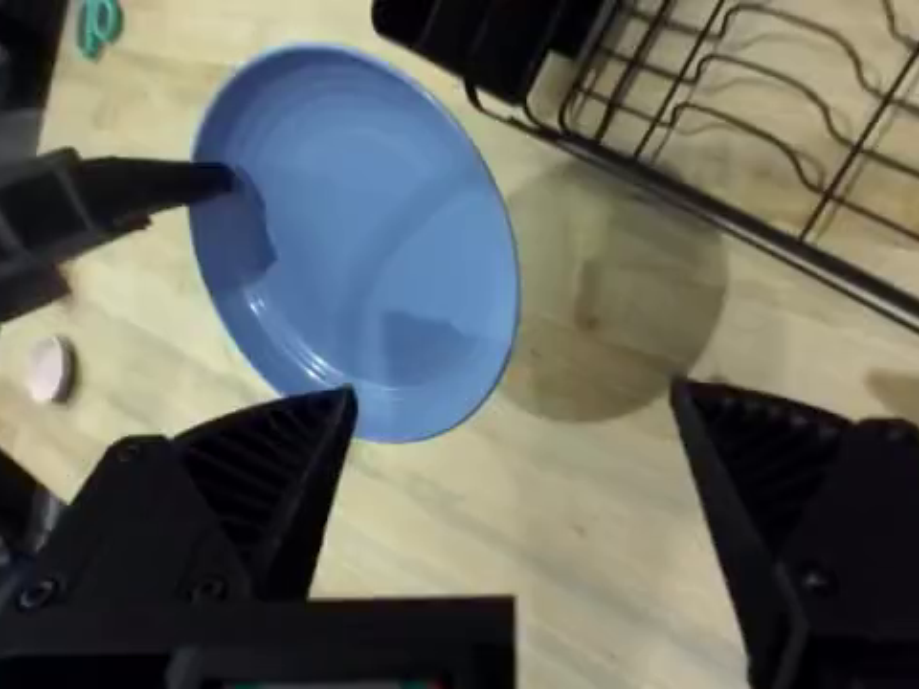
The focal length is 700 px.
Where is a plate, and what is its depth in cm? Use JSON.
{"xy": [357, 251], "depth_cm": 32.1}
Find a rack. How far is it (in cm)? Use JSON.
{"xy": [868, 127], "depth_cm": 36.0}
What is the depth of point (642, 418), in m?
0.426
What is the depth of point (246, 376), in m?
0.629
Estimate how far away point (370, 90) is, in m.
0.277
